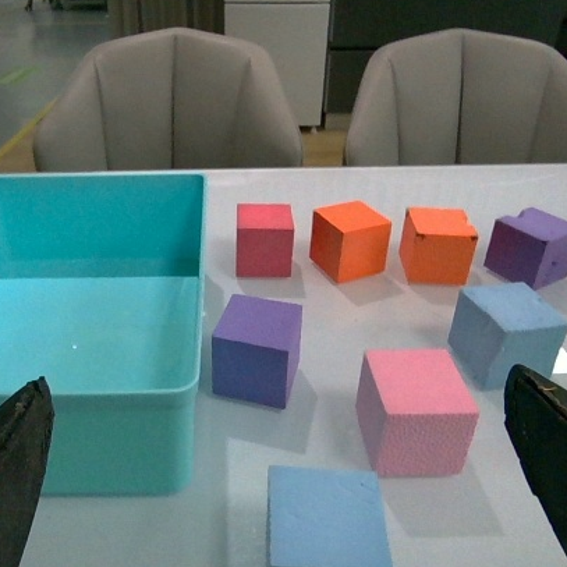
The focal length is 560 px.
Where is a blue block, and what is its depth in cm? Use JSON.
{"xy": [326, 511], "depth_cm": 28.8}
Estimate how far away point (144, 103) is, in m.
1.05
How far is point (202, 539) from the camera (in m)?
0.34
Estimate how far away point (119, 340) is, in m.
0.51
